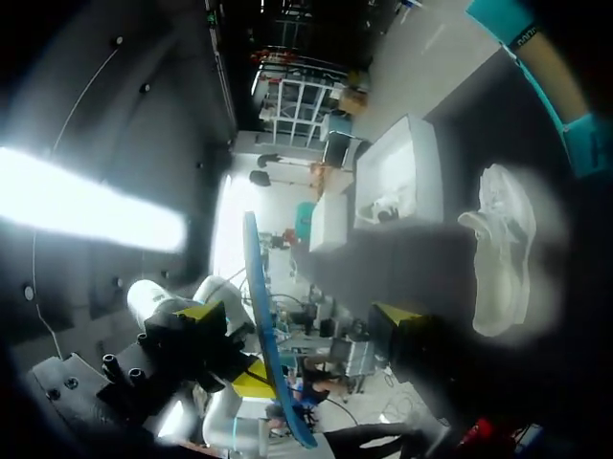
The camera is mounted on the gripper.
### Compute the norm of the vector from point 414,249 to point 388,115. I need it in m.
2.26

### Camera distance of point 251,137, in m?
4.69

### Report the depth value at point 414,249. I need it in m.
0.52

### As seen in the photo, which lies farther from the camera: point 155,89 or point 293,180?
point 293,180

